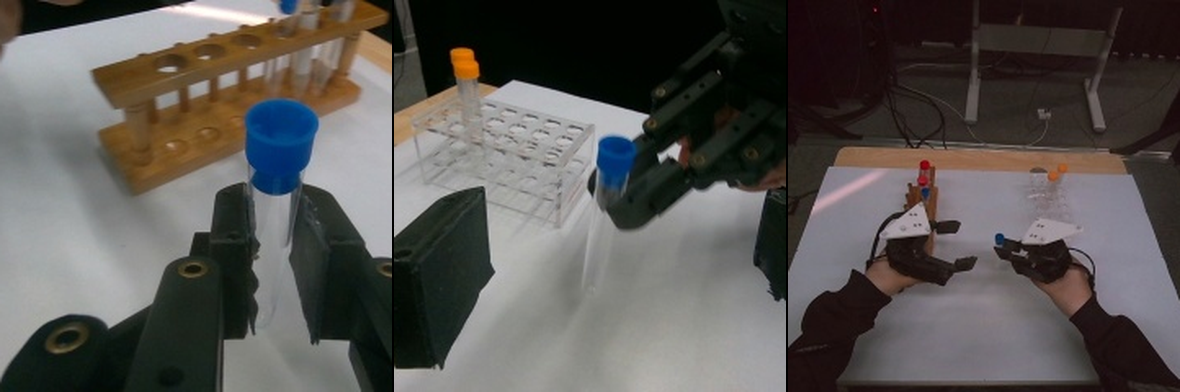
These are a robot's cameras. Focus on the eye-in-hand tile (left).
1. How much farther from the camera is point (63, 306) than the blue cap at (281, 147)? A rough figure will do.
15 cm
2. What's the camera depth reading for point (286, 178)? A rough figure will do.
7 cm
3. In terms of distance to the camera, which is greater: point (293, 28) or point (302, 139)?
Point (293, 28)
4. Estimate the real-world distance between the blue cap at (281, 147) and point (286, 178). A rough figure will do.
1 cm
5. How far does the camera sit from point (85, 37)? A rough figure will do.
43 cm
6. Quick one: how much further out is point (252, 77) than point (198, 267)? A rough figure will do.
29 cm
